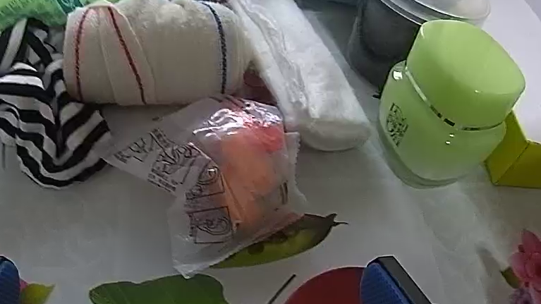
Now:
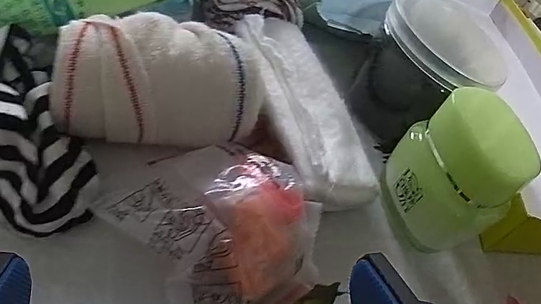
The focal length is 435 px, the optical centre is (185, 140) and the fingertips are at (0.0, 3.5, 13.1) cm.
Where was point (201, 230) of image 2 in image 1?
[190, 162]
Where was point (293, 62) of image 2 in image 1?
[279, 23]
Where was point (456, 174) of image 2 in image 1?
[438, 103]
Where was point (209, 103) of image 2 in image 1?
[196, 60]
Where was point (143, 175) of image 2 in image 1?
[147, 128]
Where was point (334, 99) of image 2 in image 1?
[321, 51]
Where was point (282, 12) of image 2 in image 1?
out of view
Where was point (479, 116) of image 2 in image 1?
[452, 44]
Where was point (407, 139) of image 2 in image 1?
[392, 79]
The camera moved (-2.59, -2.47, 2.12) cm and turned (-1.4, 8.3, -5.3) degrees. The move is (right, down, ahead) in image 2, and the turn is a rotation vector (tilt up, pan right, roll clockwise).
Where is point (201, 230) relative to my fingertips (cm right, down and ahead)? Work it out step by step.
Match in image 1: (190, 162)
Lens distortion: small
Without the rotation = (190, 162) rotated by (1.4, -8.3, 5.3) degrees = (125, 149)
Disparity in y = 149 - 230 = -81 px
Pixels from centre = 149 - 140 = 9 px
Depth = (focal length × move down - pixels from centre × move ahead) / disparity = (435 × (-2.47) - 9 × 2.12) / (-81) = (-1074.45 - 19.08) / (-81) = -1093.53 / (-81) = 13.5 cm
Right of the camera = (x - centre x) × depth / focal length = (201 - 185) × 13.5 / 435 = 0.5 cm
Down from the camera = (y - centre y) × depth / focal length = (230 - 140) × 13.5 / 435 = 2.8 cm
From the fingertips = (right, down, depth) - fingertips = (0.5, 2.8, 13.5) - (0.0, 3.5, 13.1) = (0.5, -0.7, 0.4) cm
Is that point where the fingertips would close? maybe
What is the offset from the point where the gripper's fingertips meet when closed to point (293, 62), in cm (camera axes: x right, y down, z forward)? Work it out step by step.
Match in image 1: (279, 23)
Lens distortion: small
Without the rotation = (279, 23) rotated by (1.4, -8.3, 5.3) degrees = (226, 20)
Disparity in x = 226 - 293 = -67 px
Pixels from centre = 226 - 185 = 41 px
Depth = (focal length × move right - pixels from centre × move ahead) / disparity = (435 × (-2.59) - 41 × 2.12) / (-67) = (-1126.65 - 86.92) / (-67) = -1213.57 / (-67) = 18.1 cm
Right of the camera ≈ 4.6 cm
Down from the camera ≈ -3.4 cm
From the fingertips = (right, down, depth) - fingertips = (4.6, -3.4, 18.1) - (0.0, 3.5, 13.1) = (4.6, -6.9, 5.0) cm
Is that point where the fingertips would close? no
